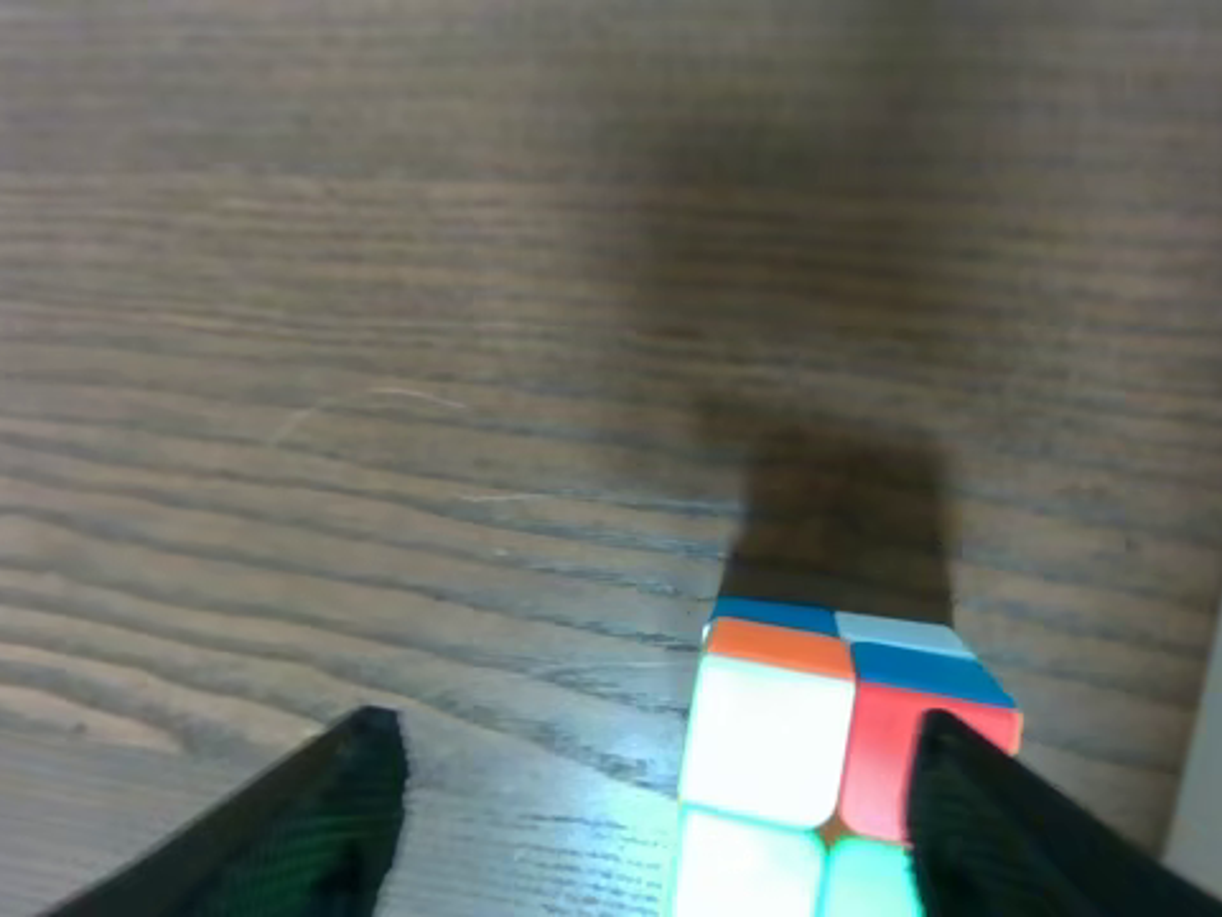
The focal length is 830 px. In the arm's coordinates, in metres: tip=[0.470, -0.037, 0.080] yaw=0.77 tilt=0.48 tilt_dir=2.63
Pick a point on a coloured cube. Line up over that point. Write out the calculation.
Coloured cube: pixel (821, 686)
Spot straight below the gripper: (696, 617)
Error right in the picture ~ 0.023 m
Error up in the picture ~ 0.000 m
Picture right, in the arm's axes = (cos(yaw), sin(yaw)) = (cos(0.77), sin(0.77)) = (0.718, 0.696)
Picture up, in the arm's axes = (-sin(yaw), cos(yaw)) = (-0.696, 0.718)
Move = error right * picture right + error up * picture up = 0.023 * (0.718, 0.696) + 0.000 * (-0.696, 0.718) = (0.017, 0.016) m
Target = tip + move = (0.470, -0.037) + (0.017, 0.016) = (0.487, -0.021) m
Distance to move = sqrt(0.017**2 + 0.016**2) = 0.023 m
Already lined up (within 0.02 m)? 0.023 >= 0.02, so no
